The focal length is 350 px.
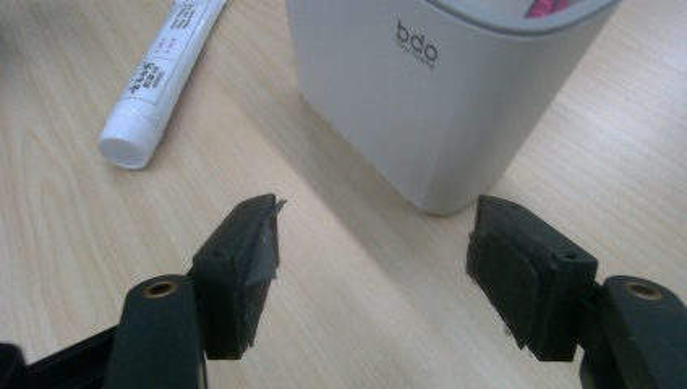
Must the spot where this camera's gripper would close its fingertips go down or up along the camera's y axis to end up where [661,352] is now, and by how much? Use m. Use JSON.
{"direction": "down", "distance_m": 0.016}

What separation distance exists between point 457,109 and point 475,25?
0.03 meters

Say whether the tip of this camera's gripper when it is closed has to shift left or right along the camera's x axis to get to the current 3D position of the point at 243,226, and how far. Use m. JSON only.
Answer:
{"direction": "left", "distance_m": 0.031}

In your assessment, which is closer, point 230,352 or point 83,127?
point 230,352

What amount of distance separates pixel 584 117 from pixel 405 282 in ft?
0.59

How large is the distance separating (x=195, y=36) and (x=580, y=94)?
11.26 inches

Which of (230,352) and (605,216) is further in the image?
(605,216)

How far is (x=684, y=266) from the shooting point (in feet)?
0.60

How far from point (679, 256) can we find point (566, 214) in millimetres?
58

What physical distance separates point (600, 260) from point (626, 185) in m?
0.06

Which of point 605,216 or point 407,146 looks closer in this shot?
point 407,146

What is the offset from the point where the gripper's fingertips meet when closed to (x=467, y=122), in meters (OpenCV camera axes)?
(0.038, -0.034, 0.021)

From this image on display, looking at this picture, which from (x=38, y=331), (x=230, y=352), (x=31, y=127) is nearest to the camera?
(x=230, y=352)

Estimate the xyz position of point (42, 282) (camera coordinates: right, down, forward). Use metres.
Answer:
(-0.148, 0.044, 0.173)

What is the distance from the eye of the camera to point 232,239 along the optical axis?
2.92 inches

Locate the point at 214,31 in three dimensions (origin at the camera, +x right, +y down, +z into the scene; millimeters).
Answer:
(-106, -134, 289)

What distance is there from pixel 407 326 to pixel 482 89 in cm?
10.8

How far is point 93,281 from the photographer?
0.570 feet

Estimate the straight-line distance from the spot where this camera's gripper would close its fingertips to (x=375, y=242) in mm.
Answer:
78

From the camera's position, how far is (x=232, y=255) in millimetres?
68

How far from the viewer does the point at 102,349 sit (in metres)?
0.06

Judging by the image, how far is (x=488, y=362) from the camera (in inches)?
6.16

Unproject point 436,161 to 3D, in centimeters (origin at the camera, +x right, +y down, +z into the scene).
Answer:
(4.2, -1.5, 15.8)

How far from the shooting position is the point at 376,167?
0.21 m

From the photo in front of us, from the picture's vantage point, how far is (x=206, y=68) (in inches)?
10.38

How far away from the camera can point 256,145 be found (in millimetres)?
224

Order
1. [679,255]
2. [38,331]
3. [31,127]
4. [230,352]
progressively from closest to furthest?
1. [230,352]
2. [38,331]
3. [679,255]
4. [31,127]
